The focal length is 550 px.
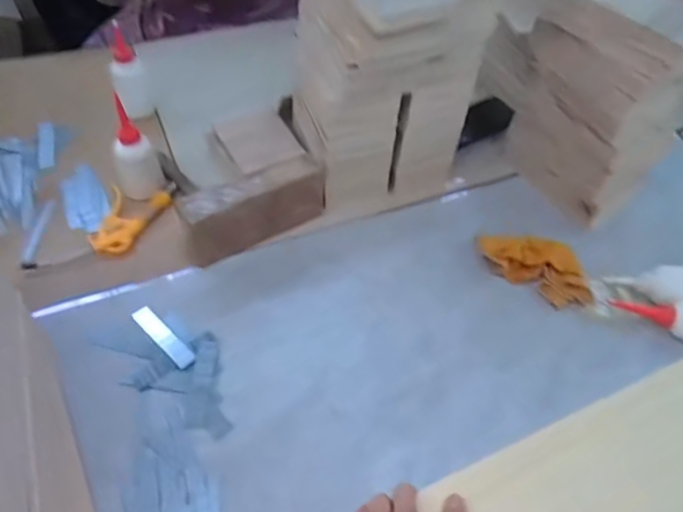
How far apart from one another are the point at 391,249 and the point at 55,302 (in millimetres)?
463

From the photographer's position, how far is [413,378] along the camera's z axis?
0.673 m

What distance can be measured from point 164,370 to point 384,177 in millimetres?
425

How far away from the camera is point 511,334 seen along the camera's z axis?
71.4 centimetres

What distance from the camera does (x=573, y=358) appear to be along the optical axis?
2.275ft

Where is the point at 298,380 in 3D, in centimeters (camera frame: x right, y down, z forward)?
(-5.3, 15.3, 67.4)

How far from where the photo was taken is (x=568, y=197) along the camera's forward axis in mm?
854

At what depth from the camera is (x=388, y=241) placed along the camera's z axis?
2.710ft

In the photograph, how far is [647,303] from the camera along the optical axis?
75.2cm

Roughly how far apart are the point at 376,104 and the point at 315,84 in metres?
0.086

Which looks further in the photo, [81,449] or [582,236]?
[582,236]

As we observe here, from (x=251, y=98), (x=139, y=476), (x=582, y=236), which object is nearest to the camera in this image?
(x=139, y=476)

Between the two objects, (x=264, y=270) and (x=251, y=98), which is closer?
(x=264, y=270)

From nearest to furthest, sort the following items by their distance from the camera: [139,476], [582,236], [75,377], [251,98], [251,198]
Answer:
[139,476]
[75,377]
[251,198]
[582,236]
[251,98]

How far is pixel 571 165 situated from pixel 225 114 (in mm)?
582

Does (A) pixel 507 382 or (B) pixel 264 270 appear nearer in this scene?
(A) pixel 507 382

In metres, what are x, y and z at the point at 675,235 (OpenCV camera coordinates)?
(0.528, -0.033, 0.873)

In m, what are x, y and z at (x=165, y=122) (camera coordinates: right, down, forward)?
(-0.308, -0.234, 0.965)

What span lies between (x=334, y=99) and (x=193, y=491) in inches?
19.67

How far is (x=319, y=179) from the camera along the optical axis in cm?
80.1

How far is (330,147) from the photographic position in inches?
30.66

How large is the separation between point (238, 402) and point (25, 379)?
22.7 cm

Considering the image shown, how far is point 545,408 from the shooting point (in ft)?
2.102
